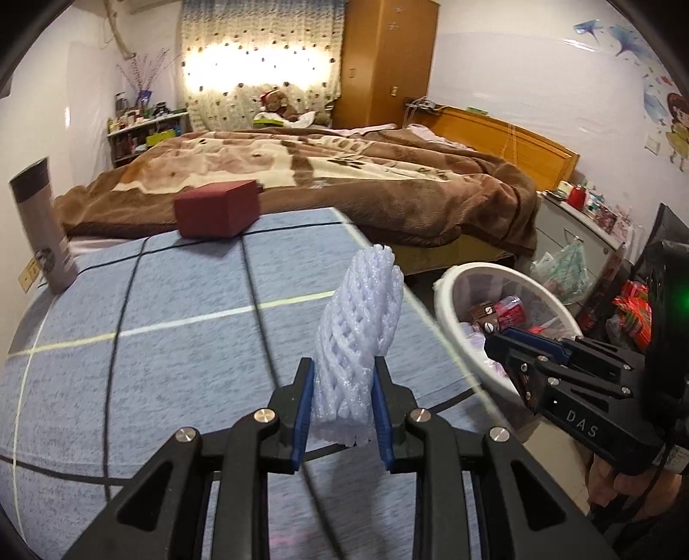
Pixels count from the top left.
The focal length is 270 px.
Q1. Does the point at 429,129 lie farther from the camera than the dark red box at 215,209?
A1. Yes.

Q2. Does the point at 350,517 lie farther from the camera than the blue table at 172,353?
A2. No.

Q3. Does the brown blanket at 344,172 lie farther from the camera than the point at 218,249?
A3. Yes.

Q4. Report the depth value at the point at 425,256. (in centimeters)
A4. Roughly 75.7 cm from the viewpoint.

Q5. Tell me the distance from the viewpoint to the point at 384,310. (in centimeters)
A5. The camera is 13.4 cm from the point at 384,310.

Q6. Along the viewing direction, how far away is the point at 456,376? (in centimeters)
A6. That's 21.5 cm.

